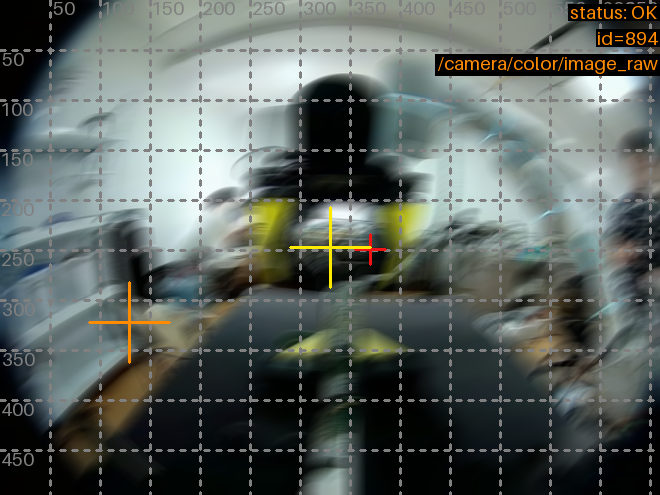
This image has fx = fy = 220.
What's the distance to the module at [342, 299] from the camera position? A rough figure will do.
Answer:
Looks like 4 in.
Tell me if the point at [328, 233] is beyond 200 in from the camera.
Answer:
no
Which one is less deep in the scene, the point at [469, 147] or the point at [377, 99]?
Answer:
The point at [377, 99] is closer to the camera.
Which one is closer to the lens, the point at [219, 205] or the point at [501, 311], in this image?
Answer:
Looks like the point at [501, 311].
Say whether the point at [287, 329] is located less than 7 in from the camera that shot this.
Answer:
no
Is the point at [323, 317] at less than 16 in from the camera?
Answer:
no
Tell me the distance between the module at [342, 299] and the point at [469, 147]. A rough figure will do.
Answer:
Estimated: 138 in.
